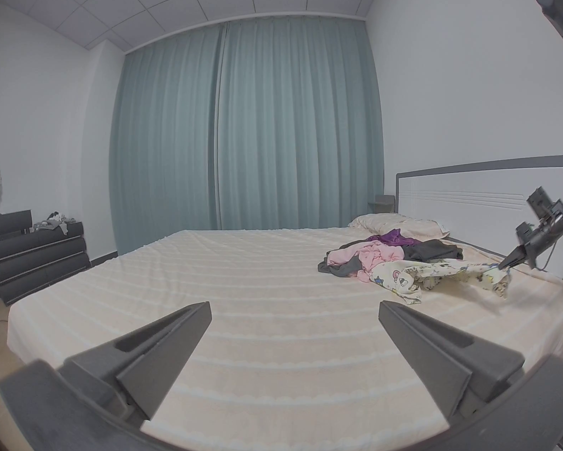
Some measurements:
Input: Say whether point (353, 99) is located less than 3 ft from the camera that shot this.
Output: no
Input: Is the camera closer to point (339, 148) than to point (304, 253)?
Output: no
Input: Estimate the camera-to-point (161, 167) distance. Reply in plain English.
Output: 5.9 ft from the camera.
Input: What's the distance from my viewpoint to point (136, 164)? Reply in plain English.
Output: The camera is 5.9 ft from point (136, 164).
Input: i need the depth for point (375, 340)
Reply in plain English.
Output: It's roughly 1.1 ft from the lens.
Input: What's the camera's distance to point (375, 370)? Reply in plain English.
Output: 0.8 ft, roughly.
